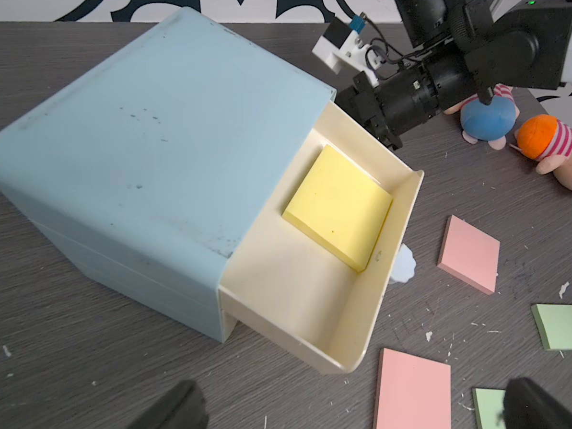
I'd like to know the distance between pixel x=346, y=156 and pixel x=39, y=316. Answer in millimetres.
283 millimetres
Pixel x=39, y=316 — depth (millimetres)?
308 millimetres
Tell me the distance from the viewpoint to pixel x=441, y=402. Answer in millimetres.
296 millimetres
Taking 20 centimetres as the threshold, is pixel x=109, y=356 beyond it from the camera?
yes
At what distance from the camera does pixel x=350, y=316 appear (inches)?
8.6 inches
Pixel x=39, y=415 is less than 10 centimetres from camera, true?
no
